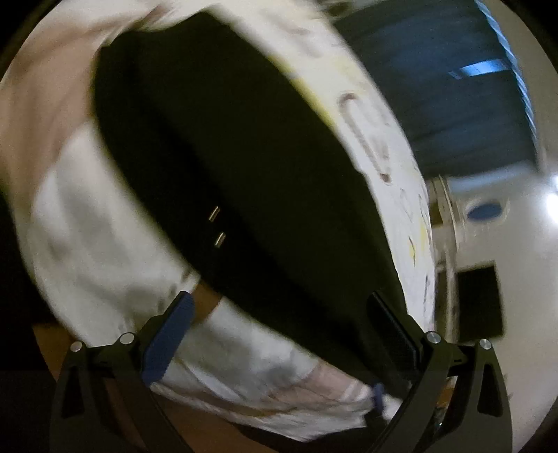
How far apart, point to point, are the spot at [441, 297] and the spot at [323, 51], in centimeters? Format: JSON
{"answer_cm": 215.0}
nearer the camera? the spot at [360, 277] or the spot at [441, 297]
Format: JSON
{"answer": "spot at [360, 277]"}
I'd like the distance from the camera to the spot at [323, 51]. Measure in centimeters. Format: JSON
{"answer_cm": 47.6}
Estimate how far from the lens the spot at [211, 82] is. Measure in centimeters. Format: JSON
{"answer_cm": 14.5}
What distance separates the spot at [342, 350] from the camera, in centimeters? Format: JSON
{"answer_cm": 20.6}
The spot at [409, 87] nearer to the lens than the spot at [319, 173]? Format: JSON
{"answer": false}
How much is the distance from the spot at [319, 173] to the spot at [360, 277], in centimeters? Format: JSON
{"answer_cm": 13.3}
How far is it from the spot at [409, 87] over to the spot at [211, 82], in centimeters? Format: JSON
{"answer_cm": 306.7}
